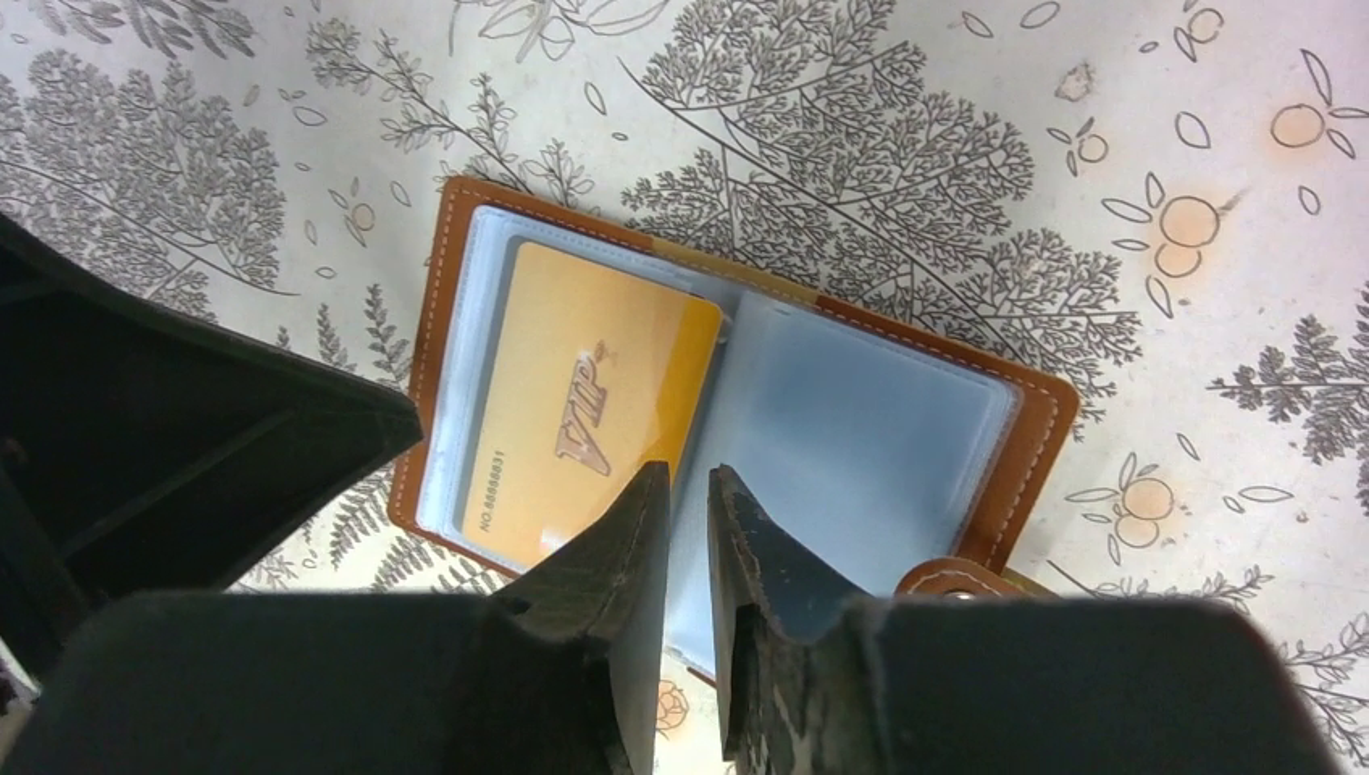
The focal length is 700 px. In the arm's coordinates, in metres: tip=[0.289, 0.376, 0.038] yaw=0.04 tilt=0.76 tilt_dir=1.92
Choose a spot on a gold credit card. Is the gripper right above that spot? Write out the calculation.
Gold credit card: pixel (606, 335)
Where the gripper would land: (712, 458)
Error right in the image ≈ -0.025 m
Error up in the image ≈ 0.029 m
Image right, in the arm's axes = (cos(yaw), sin(yaw)) = (cos(0.04), sin(0.04)) = (0.999, 0.040)
Image up, in the arm's axes = (-sin(yaw), cos(yaw)) = (-0.040, 0.999)
Move = error right * image right + error up * image up = -0.025 * (0.999, 0.040) + 0.029 * (-0.040, 0.999) = (-0.026, 0.028) m
Goal = tip + move = (0.289, 0.376) + (-0.026, 0.028) = (0.263, 0.404) m
Length of the move = sqrt((-0.026)^2 + 0.028^2) = 0.038 m
Lined up (within 0.02 m)? 0.038 >= 0.02, so no
